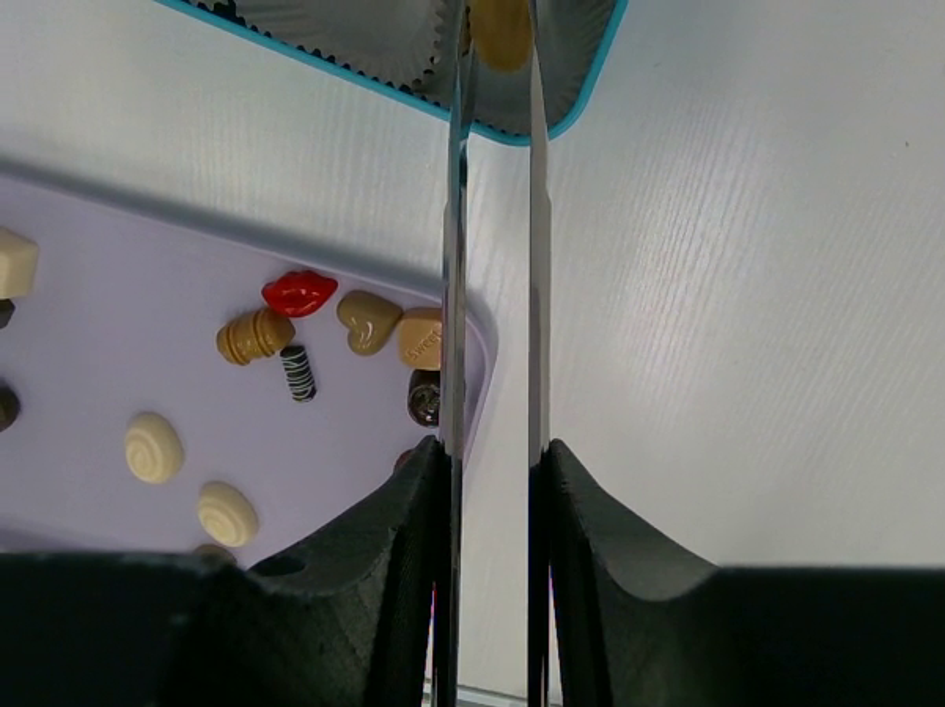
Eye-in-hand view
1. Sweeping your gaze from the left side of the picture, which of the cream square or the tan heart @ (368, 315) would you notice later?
the tan heart
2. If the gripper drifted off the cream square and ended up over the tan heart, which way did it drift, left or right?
right
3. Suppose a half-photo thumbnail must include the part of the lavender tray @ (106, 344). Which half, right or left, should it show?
left
